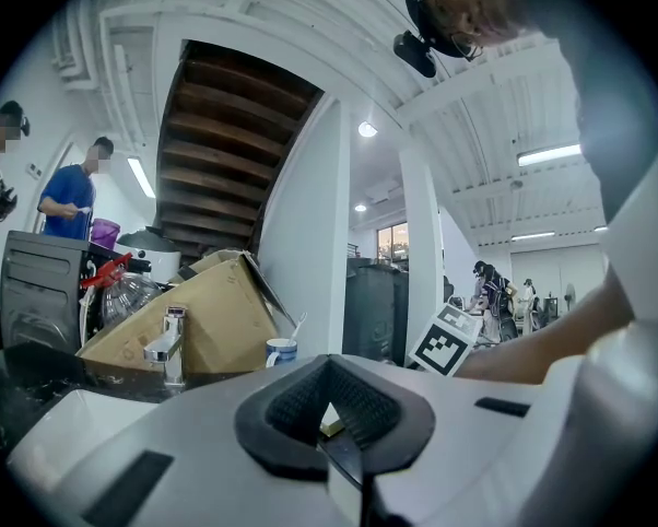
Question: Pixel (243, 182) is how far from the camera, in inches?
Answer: 65.7 inches

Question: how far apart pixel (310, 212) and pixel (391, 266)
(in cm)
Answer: 73.0 centimetres

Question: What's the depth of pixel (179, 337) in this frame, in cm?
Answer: 23.5 centimetres

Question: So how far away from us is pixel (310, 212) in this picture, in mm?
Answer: 1139 millimetres

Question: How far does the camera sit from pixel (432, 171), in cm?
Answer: 196.2 centimetres

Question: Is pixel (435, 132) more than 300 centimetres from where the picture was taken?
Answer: Nope

